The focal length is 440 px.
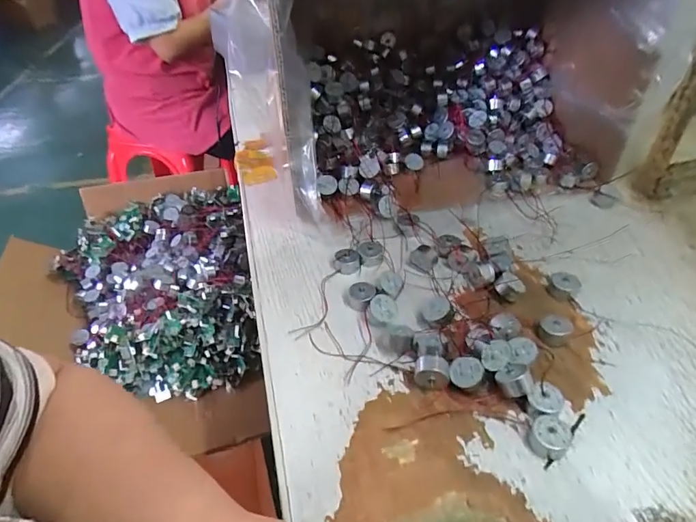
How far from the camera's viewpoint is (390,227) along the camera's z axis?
1.539 ft

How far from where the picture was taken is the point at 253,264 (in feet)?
1.433

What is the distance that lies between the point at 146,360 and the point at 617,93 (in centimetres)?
61.2

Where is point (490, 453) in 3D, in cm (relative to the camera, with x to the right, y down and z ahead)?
(9.1, 12.2, 28.1)

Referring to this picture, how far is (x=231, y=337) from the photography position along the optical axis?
1.741ft

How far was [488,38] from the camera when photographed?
0.629 metres

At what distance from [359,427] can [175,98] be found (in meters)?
1.200

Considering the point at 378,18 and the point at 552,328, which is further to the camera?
the point at 378,18

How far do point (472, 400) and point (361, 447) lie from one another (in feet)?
0.278

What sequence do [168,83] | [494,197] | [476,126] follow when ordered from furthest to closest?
1. [168,83]
2. [476,126]
3. [494,197]

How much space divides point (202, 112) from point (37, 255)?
670 mm

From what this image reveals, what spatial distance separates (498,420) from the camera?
29.8 cm

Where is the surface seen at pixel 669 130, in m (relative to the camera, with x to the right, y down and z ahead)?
(0.341, -0.138, 0.469)

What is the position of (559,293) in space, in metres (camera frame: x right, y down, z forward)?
(0.186, 0.028, 0.388)

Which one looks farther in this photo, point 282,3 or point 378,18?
point 378,18

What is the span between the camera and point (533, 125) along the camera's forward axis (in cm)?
58.2

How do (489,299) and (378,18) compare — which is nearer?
(489,299)

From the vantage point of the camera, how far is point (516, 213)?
0.484 m

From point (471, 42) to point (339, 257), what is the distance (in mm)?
409

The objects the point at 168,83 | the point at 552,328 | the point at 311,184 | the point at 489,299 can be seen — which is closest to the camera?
the point at 552,328

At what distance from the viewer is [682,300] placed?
14.91 inches

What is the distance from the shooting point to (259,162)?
599mm

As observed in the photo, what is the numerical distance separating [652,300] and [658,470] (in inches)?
6.45
